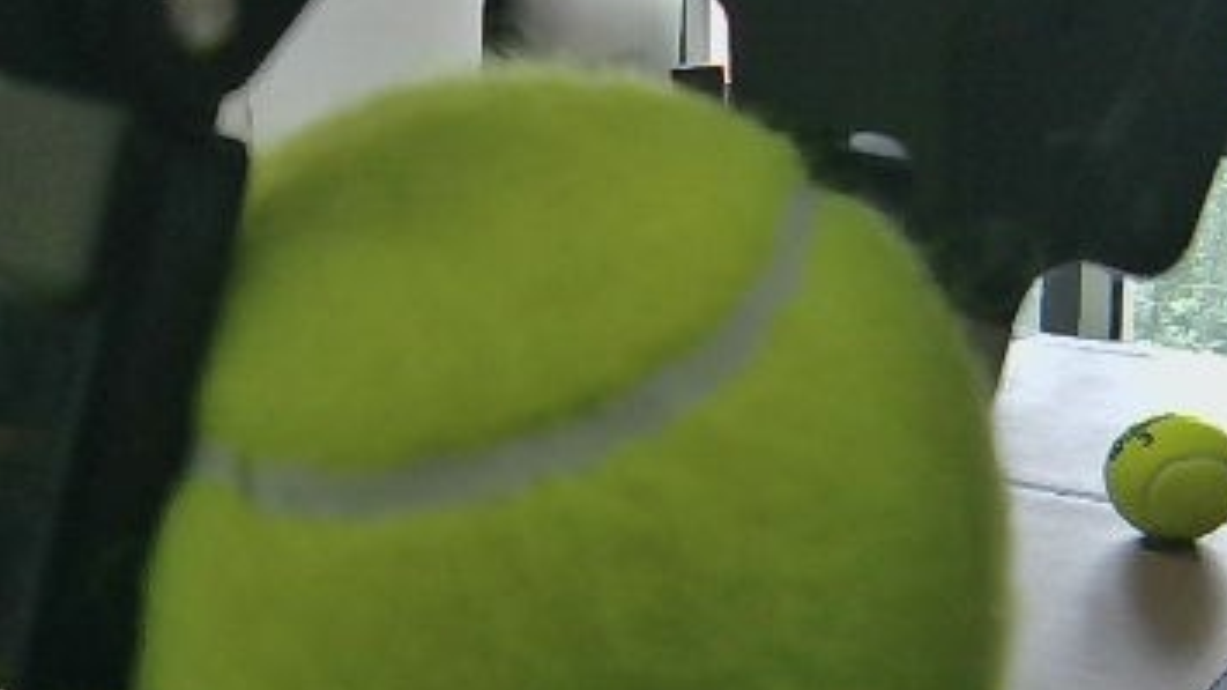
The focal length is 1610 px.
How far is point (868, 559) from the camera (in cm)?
13.4
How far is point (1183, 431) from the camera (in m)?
0.829
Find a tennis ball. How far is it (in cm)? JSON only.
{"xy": [566, 670], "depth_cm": 12.9}
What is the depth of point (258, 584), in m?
0.135
